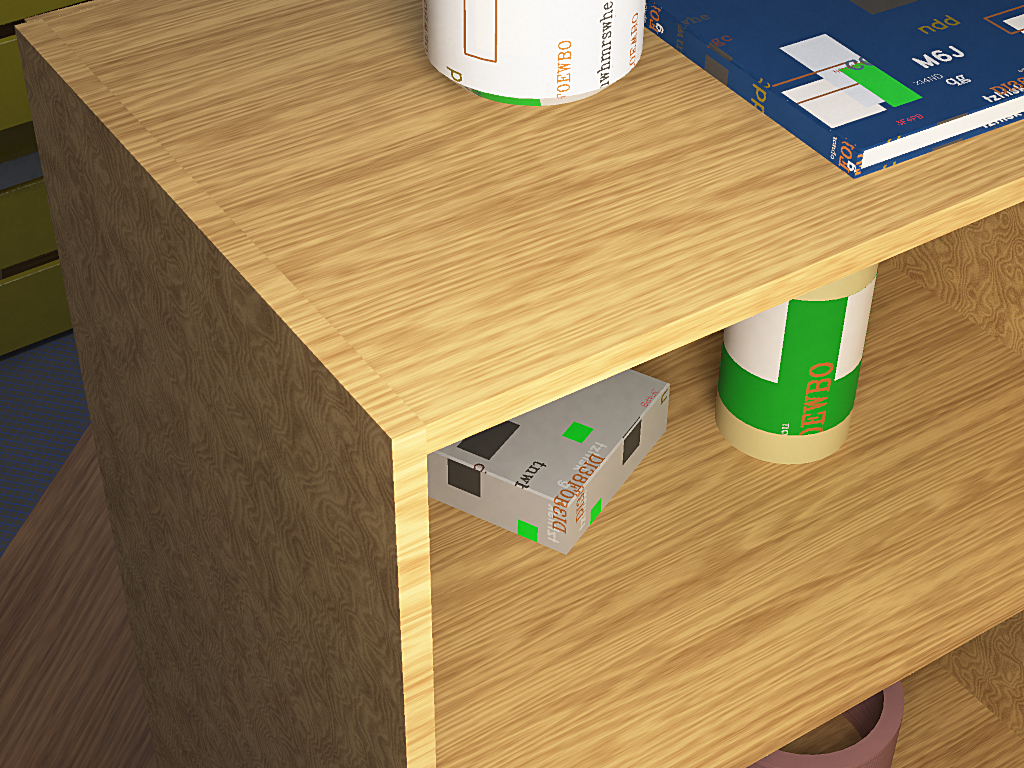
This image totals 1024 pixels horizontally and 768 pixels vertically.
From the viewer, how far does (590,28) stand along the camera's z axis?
1.582 feet

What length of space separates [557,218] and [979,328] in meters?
0.346

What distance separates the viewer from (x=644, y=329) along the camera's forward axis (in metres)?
0.419

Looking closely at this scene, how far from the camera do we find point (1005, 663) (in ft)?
2.664

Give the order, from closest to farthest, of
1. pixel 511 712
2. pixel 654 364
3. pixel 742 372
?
pixel 511 712
pixel 742 372
pixel 654 364

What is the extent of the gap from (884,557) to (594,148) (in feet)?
0.761

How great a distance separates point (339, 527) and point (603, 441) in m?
0.223

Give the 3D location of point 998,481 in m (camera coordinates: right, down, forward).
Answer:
(0.188, 0.038, 0.670)

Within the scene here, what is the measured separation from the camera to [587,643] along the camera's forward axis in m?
0.604

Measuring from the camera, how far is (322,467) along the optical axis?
1.423 ft

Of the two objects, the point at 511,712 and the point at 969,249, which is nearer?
the point at 511,712

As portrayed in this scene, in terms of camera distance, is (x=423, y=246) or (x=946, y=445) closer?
(x=423, y=246)

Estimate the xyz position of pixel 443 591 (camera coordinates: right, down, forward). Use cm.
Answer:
(-2.5, 7.5, 62.2)

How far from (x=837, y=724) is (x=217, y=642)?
1.171ft

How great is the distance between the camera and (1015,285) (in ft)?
2.355

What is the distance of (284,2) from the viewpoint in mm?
548

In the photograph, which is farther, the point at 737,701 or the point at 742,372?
the point at 742,372

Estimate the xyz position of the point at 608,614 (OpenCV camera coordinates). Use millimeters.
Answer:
(34, 82, 614)

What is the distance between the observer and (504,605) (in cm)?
61.7

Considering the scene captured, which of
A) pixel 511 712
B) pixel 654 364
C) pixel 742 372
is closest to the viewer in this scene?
pixel 511 712

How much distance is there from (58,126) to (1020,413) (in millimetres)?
396

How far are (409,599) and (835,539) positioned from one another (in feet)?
0.872

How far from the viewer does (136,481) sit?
23.96 inches
